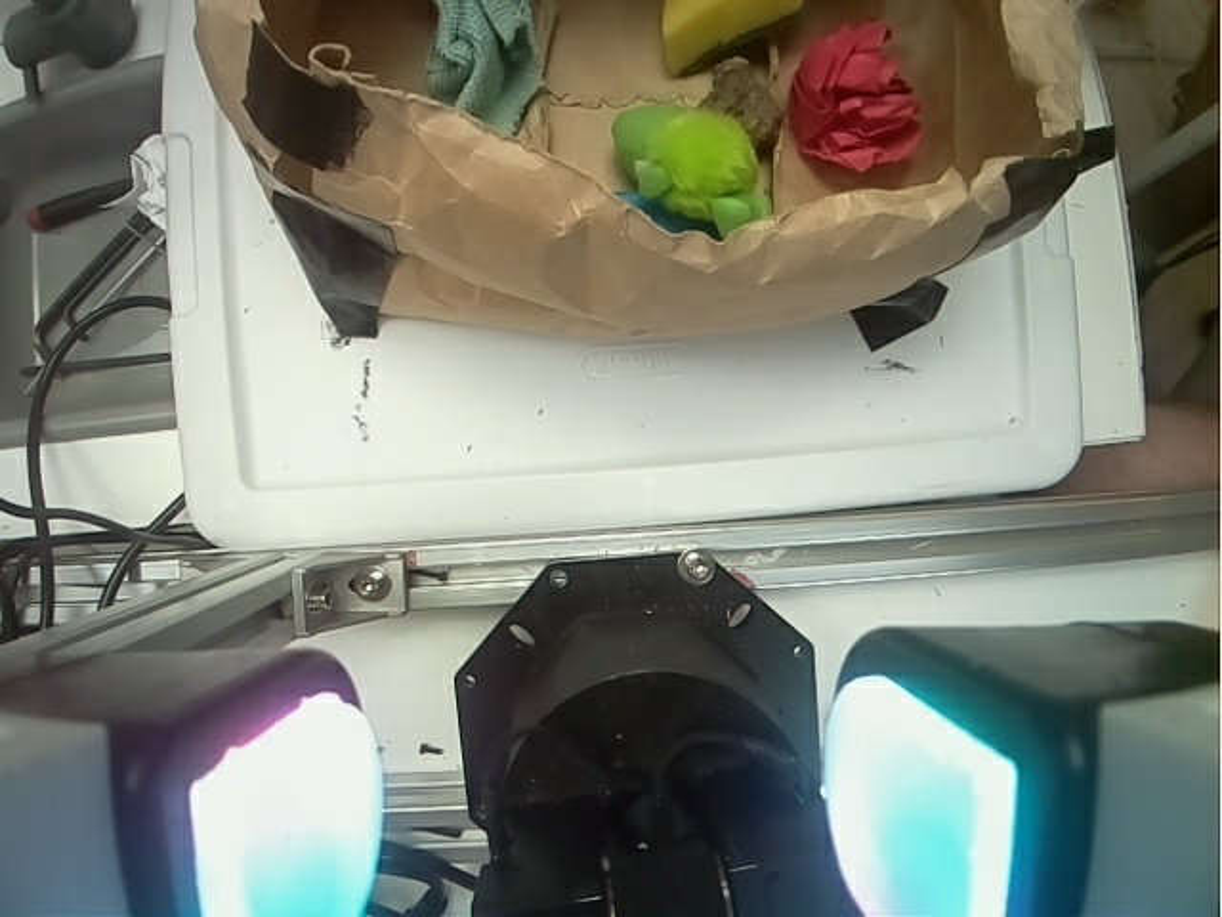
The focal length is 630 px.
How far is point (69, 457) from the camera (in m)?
0.308
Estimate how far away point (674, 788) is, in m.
0.205
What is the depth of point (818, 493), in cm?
28.8
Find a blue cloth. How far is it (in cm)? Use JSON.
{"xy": [485, 67], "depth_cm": 25.0}
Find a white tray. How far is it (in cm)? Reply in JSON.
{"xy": [426, 430], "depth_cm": 29.1}
